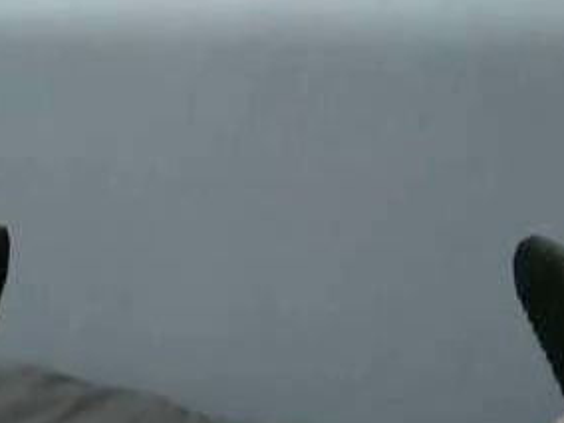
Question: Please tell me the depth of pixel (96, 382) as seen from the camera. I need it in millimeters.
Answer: 745mm.

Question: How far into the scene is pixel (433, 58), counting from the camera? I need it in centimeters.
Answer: 63.1cm.

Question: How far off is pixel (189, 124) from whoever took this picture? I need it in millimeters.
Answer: 682mm.

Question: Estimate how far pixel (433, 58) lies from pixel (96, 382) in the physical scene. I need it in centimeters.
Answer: 46.2cm.

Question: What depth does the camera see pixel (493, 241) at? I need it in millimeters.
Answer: 642mm.

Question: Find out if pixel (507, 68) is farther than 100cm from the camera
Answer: No.

